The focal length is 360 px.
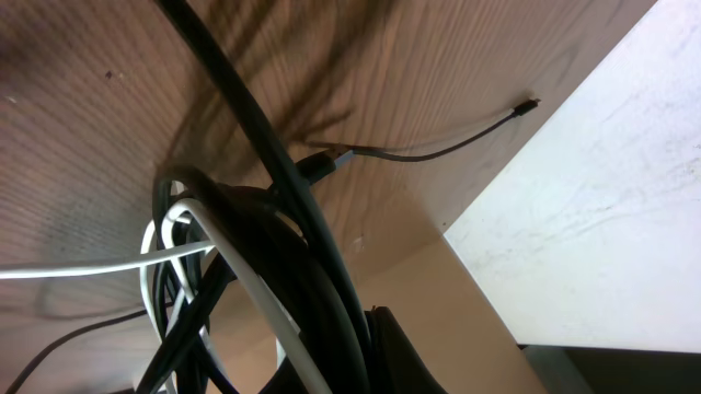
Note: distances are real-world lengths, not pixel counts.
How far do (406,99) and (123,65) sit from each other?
16.1 cm

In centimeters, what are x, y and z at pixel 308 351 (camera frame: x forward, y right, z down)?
(6.8, -0.9, 2.9)

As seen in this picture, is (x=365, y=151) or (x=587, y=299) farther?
(x=587, y=299)

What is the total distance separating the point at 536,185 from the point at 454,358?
56.4cm

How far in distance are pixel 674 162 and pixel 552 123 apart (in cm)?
15.2

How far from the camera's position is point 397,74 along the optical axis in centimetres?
19.9

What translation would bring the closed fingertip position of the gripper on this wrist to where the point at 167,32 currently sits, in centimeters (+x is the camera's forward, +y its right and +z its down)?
(1.5, -5.7, -8.5)

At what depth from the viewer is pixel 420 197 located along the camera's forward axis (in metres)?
0.501

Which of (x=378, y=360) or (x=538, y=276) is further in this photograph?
(x=538, y=276)

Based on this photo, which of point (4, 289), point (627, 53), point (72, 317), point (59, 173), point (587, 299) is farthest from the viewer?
point (587, 299)

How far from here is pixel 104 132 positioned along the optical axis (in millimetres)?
130

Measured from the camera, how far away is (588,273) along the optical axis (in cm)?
58.4

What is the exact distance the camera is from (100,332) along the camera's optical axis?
0.304m

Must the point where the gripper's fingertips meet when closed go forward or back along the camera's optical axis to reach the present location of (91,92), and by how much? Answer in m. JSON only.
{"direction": "forward", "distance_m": 0.019}

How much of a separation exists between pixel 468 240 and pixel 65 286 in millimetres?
862

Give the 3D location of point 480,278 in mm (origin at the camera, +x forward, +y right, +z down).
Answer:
(973, 348, 222)

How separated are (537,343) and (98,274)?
37.04 inches

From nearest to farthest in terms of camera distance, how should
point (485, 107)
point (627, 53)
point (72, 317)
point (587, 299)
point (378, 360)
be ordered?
point (378, 360), point (72, 317), point (485, 107), point (627, 53), point (587, 299)

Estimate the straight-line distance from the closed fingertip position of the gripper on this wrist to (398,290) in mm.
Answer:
941

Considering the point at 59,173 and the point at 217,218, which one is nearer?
the point at 217,218

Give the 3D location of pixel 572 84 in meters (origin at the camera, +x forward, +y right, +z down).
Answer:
(0.409, 0.254, -0.131)

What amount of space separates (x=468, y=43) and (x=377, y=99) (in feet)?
0.206

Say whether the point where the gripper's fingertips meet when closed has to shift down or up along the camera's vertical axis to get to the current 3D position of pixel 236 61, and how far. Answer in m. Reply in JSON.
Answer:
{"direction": "up", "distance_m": 0.085}

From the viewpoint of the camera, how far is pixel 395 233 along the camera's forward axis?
649 mm

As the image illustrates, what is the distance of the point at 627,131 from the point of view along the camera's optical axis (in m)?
0.411

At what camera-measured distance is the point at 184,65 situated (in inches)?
4.85

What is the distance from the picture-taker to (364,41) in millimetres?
161
